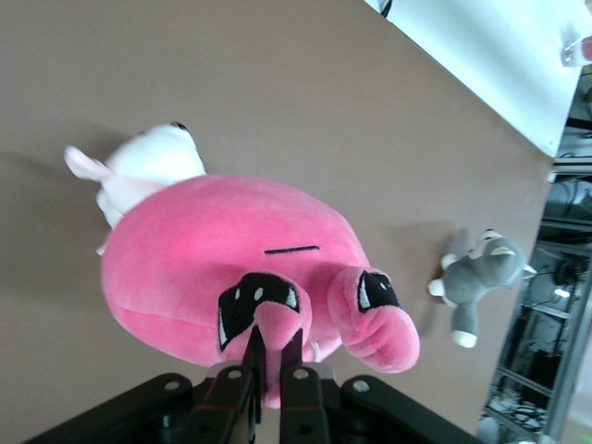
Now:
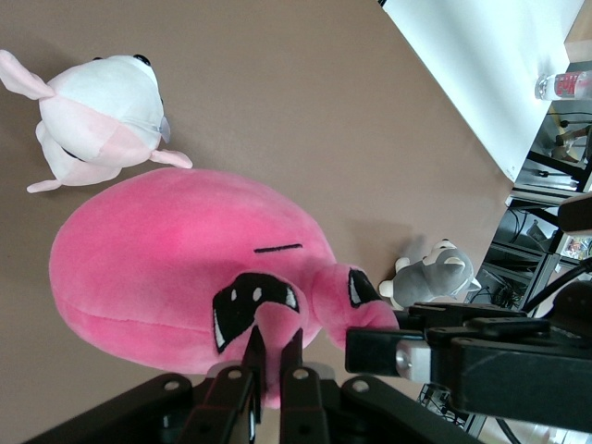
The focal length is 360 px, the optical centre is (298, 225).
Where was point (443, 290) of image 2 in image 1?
[495, 282]
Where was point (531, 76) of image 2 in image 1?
[554, 46]
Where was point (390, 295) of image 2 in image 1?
[441, 293]
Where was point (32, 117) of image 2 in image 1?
[93, 190]
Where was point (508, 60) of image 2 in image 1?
[525, 37]
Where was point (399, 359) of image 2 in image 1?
moved
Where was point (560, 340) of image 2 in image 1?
out of view
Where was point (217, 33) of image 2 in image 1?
[237, 80]
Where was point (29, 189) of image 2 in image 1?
[99, 251]
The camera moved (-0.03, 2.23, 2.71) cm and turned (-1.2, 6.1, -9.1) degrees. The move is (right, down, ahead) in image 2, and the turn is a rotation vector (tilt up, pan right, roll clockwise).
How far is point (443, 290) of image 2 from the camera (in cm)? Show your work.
In image 1: (495, 282)
Lens distortion: small
With the camera's turn undone = (495, 282) rotated by (1.2, -6.1, 9.1) degrees = (437, 298)
Shift in y = 298 - 290 = 8 px, too small to triangulate
Depth by eye ≈ 78.5 cm
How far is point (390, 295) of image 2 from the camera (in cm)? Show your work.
In image 1: (441, 293)
Lens distortion: small
With the camera's turn undone = (441, 293) rotated by (1.2, -6.1, 9.1) degrees = (387, 301)
Shift in y = 301 - 295 = 6 px, too small to triangulate
Depth by eye ≈ 86.1 cm
